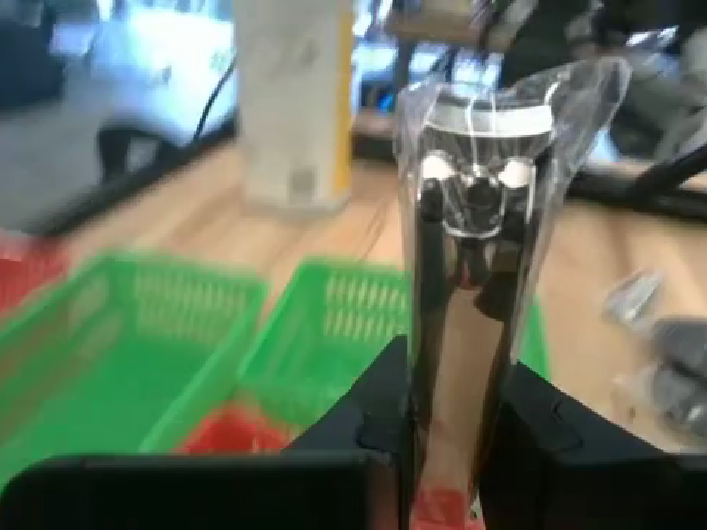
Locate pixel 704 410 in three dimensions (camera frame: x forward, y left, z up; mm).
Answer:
(274, -219, -91)

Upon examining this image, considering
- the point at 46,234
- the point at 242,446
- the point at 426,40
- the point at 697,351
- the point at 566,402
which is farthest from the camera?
the point at 426,40

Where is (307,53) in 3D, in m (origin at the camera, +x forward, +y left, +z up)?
(0.390, 0.036, 0.170)

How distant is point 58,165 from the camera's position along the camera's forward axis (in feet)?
8.359

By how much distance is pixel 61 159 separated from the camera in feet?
8.528

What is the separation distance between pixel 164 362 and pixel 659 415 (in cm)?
31.6

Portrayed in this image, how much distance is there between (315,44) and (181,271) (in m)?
0.214

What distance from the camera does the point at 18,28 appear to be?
299.7 cm

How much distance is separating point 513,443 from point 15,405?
283 millimetres

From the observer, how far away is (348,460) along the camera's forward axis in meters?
0.035

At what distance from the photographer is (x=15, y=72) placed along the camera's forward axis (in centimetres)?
303.5

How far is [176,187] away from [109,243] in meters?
0.115

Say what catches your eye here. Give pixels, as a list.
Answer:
- clear packet (479, 221)

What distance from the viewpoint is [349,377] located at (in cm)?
30.7

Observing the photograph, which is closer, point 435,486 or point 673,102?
point 435,486

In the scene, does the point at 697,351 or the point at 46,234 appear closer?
the point at 697,351

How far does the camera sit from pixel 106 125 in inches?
21.54

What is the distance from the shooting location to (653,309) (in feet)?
1.232
